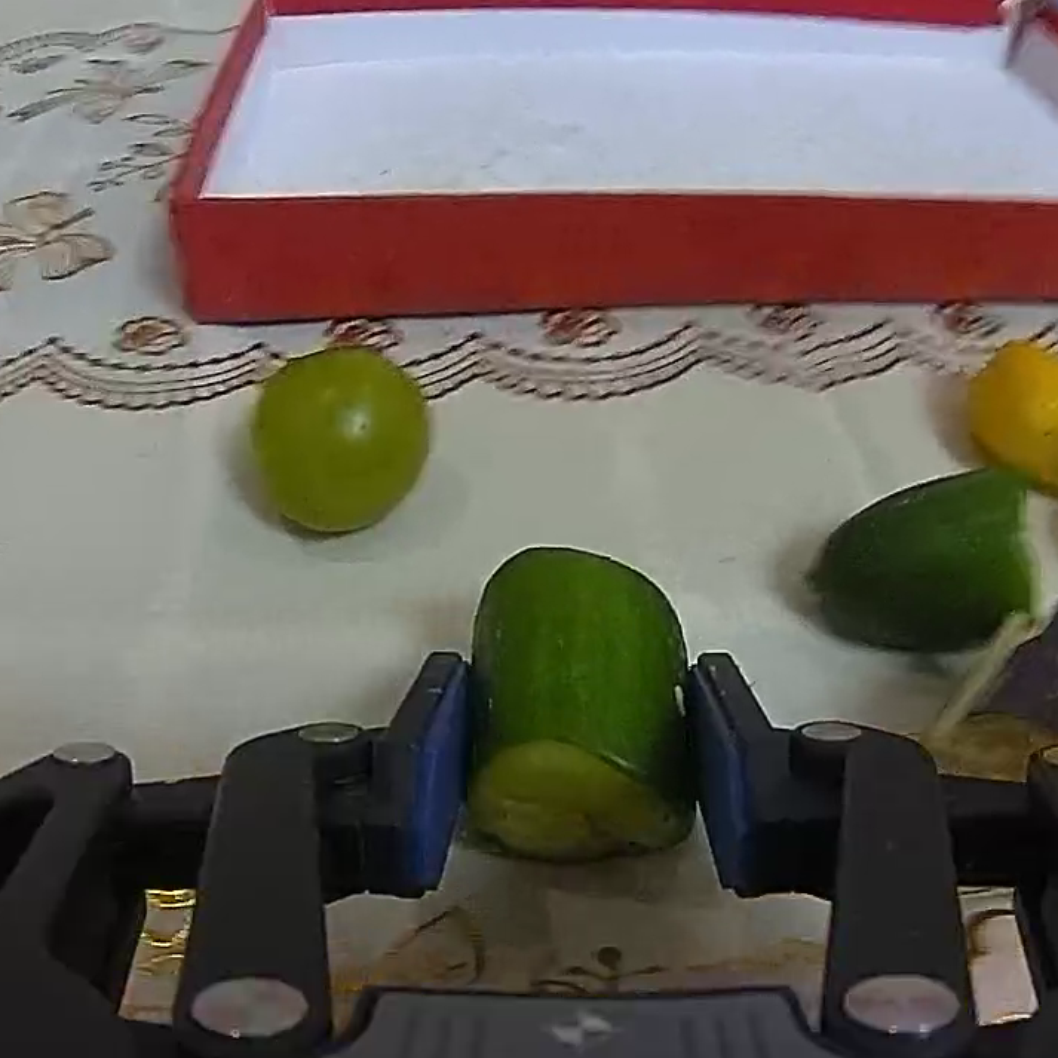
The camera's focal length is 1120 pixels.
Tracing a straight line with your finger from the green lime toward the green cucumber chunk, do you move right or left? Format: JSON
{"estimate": "right"}
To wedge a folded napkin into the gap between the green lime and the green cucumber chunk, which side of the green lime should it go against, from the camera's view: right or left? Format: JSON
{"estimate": "right"}
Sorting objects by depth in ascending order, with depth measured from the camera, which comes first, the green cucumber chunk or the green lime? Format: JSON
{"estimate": "the green cucumber chunk"}
